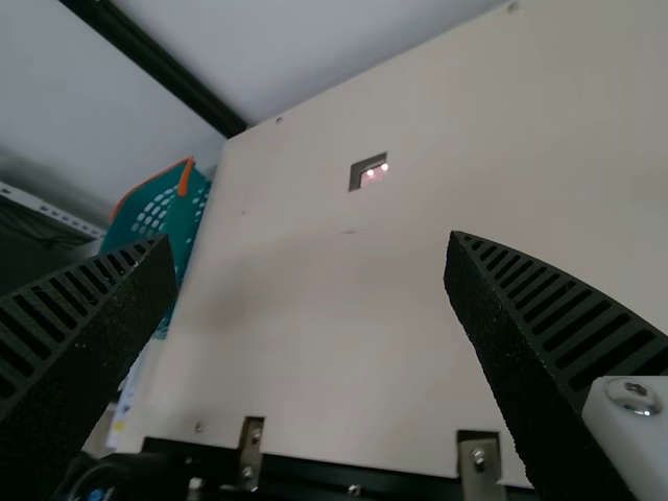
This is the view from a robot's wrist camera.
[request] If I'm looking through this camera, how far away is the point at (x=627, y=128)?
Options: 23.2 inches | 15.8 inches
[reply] 15.8 inches
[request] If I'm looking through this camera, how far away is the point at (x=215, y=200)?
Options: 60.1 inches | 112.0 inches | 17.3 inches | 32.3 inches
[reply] 32.3 inches
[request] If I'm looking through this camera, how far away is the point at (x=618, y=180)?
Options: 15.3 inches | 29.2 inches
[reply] 15.3 inches
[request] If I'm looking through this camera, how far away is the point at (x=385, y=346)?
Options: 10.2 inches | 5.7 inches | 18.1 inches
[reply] 18.1 inches
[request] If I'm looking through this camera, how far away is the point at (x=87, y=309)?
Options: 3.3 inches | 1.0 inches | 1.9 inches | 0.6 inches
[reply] 3.3 inches
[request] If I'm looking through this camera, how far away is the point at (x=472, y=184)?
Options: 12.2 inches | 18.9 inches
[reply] 18.9 inches
